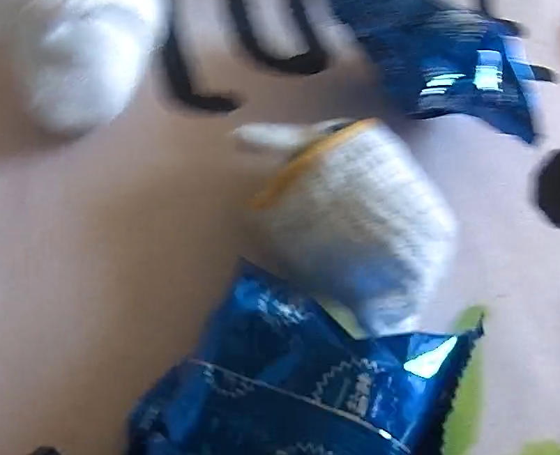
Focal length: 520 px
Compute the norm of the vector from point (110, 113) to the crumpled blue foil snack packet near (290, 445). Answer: 14 centimeters
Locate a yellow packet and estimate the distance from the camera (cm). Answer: I don't see a yellow packet.
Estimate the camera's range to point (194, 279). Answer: 17 centimeters
